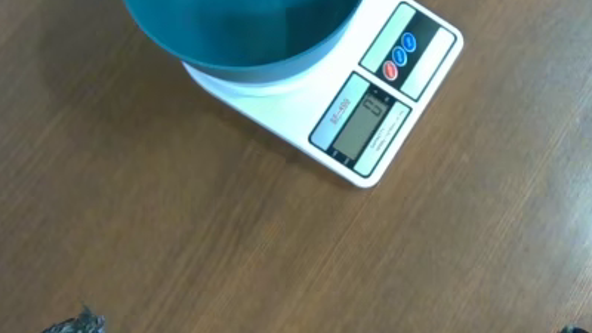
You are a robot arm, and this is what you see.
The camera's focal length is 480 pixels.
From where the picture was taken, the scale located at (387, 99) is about 374 millimetres away.
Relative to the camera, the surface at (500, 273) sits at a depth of 351 millimetres.
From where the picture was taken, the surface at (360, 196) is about 376 millimetres away.
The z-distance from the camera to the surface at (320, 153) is 367 millimetres.
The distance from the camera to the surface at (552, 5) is 400 millimetres.
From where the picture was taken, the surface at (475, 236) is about 360 millimetres away.
